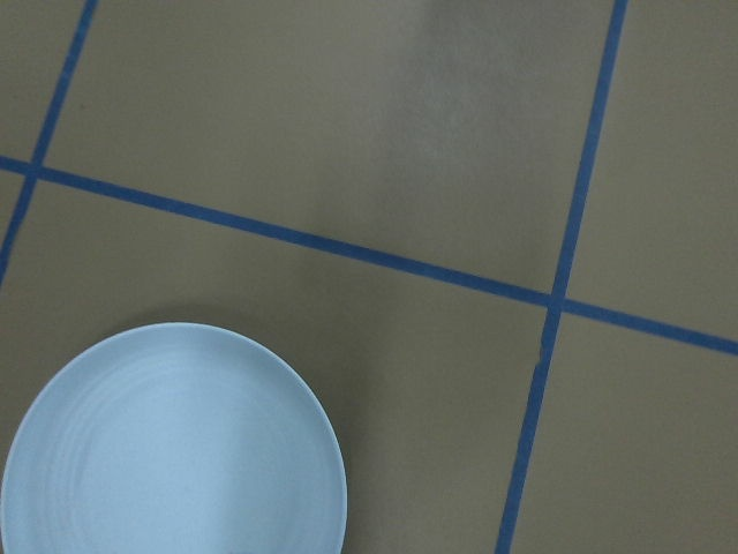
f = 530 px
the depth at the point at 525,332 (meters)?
0.385 m.
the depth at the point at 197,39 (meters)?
0.414 m.
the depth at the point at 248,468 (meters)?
0.376 m.
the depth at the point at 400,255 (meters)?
0.393 m.
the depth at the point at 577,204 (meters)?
0.396 m.
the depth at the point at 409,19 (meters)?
0.414 m.
